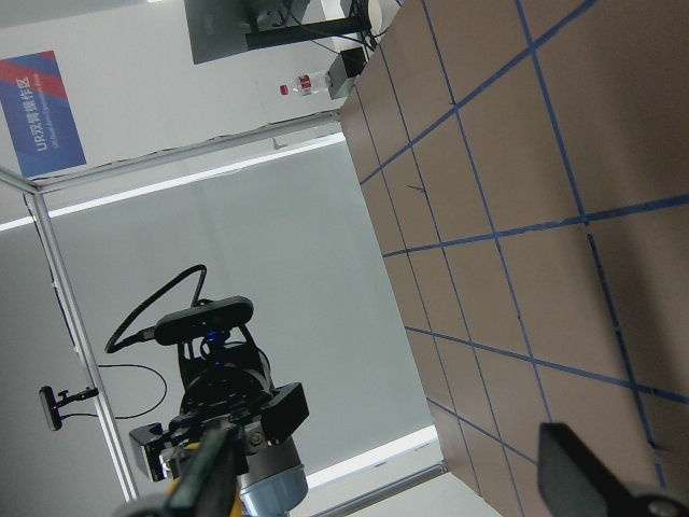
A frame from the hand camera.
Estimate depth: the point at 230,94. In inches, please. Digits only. 101.9
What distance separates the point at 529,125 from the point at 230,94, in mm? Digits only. 2160
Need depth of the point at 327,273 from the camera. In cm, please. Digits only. 270.4
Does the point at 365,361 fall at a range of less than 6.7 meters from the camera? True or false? true
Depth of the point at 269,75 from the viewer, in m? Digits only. 2.625
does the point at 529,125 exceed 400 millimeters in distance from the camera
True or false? true
